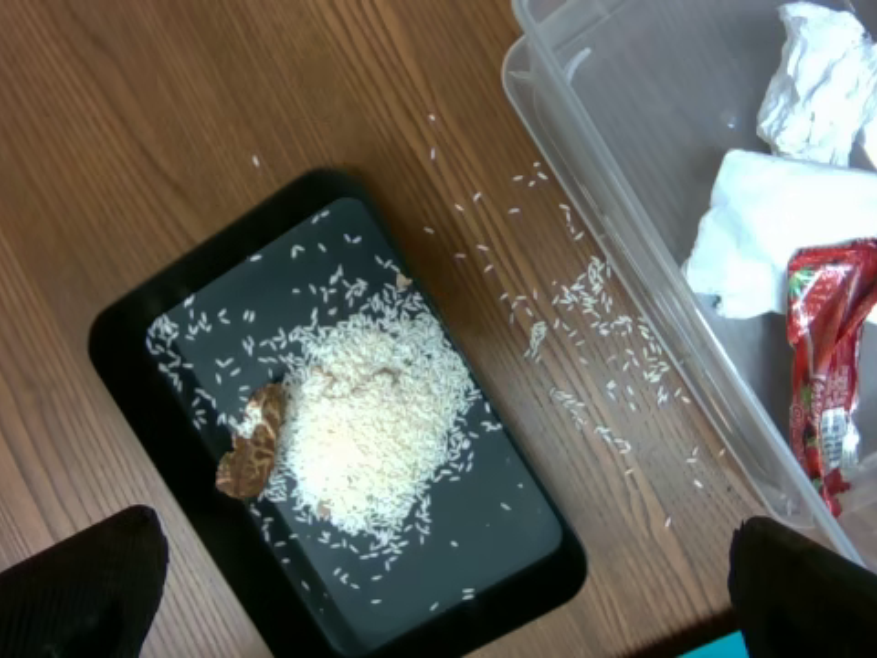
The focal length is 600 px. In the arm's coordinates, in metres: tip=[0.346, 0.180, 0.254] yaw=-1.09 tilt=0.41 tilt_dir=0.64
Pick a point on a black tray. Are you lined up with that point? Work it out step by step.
Black tray: pixel (499, 549)
Where the gripper would land: (480, 364)
Offset right in the image ≈ 0.012 m
Offset up in the image ≈ -0.112 m
Image right, in the arm's axes = (cos(yaw), sin(yaw)) = (cos(-1.09), sin(-1.09)) = (0.462, -0.887)
Image up, in the arm's axes = (-sin(yaw), cos(yaw)) = (0.887, 0.462)
Move = offset right × image right + offset up × image up = 0.012 × (0.462, -0.887) + (-0.112) × (0.887, 0.462) = (-0.094, -0.062) m
Goal = tip + move = (0.346, 0.180) + (-0.094, -0.062) = (0.252, 0.118) m
Distance to move = √((-0.094)² + (-0.062)²) = 0.113 m
Lined up (within 0.02 m)? 0.113 ≥ 0.02, so no
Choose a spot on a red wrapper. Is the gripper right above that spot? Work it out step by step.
Red wrapper: pixel (841, 276)
Where the gripper would land: (480, 364)
Offset right in the image ≈ 0.181 m
Offset up in the image ≈ 0.052 m
Image right, in the arm's axes = (cos(yaw), sin(yaw)) = (cos(-1.09), sin(-1.09)) = (0.462, -0.887)
Image up, in the arm's axes = (-sin(yaw), cos(yaw)) = (0.887, 0.462)
Move = offset right × image right + offset up × image up = 0.181 × (0.462, -0.887) + 0.052 × (0.887, 0.462) = (0.130, -0.137) m
Goal = tip + move = (0.346, 0.180) + (0.130, -0.137) = (0.476, 0.043) m
Distance to move = √(0.130² + (-0.137)²) = 0.189 m
Lined up (within 0.02 m)? 0.189 ≥ 0.02, so no
